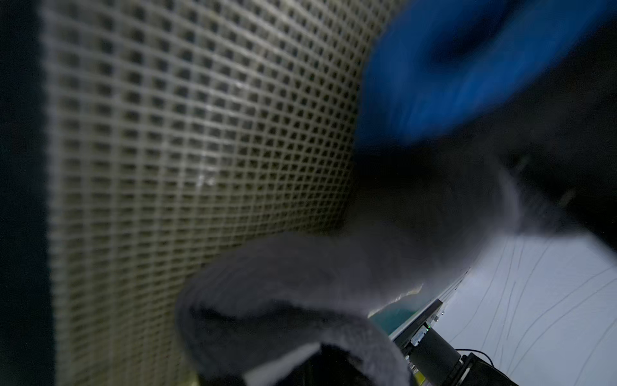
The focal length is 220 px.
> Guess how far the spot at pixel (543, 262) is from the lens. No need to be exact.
466 millimetres
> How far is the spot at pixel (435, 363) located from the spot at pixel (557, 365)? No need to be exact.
354 millimetres
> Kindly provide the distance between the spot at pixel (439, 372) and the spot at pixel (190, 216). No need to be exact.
439 millimetres
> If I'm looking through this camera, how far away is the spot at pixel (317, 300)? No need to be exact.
63 millimetres
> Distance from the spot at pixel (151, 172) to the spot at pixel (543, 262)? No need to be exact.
706 millimetres
